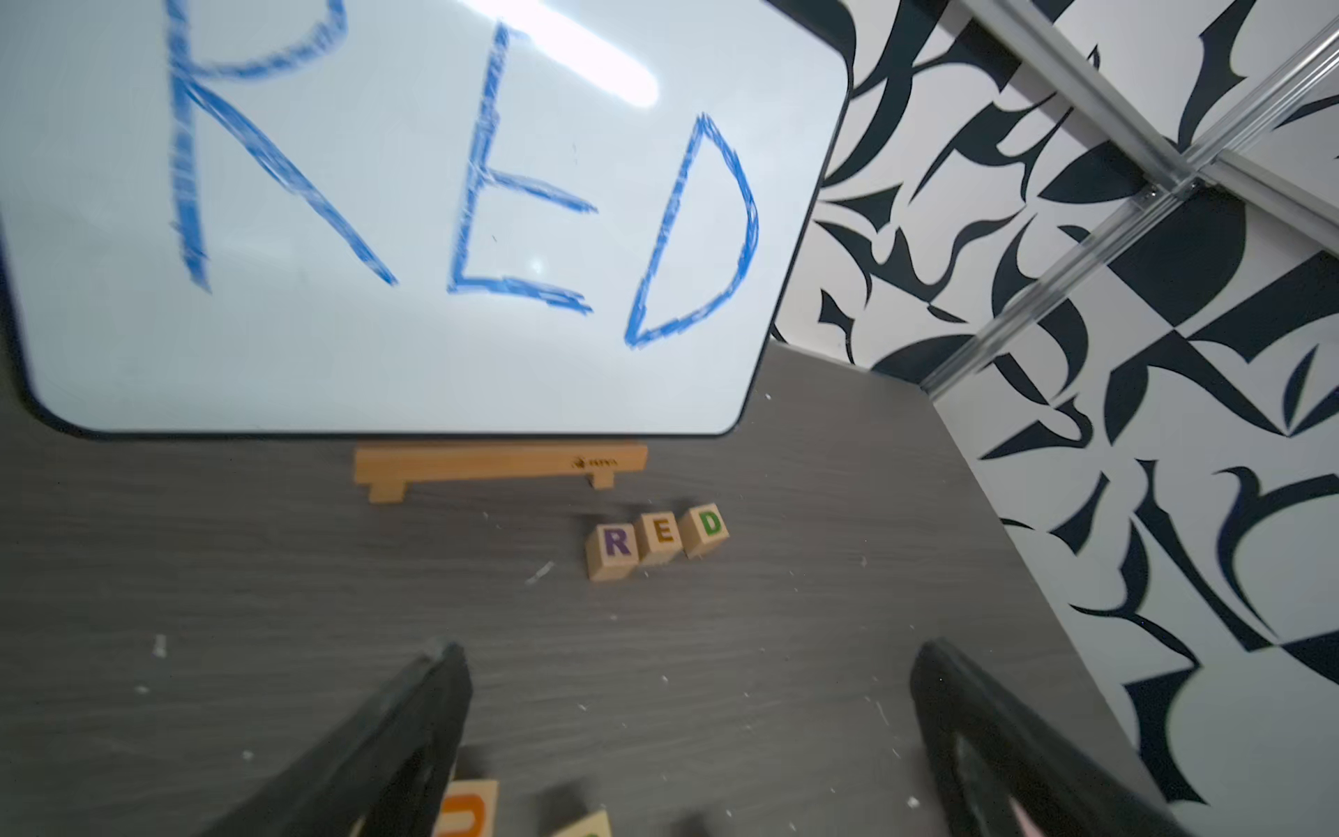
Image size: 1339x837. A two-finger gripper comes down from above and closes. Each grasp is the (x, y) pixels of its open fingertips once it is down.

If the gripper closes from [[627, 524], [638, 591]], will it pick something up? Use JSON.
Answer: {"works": false, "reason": "blocked"}

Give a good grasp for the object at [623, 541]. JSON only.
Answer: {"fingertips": [[588, 518], [628, 601]]}

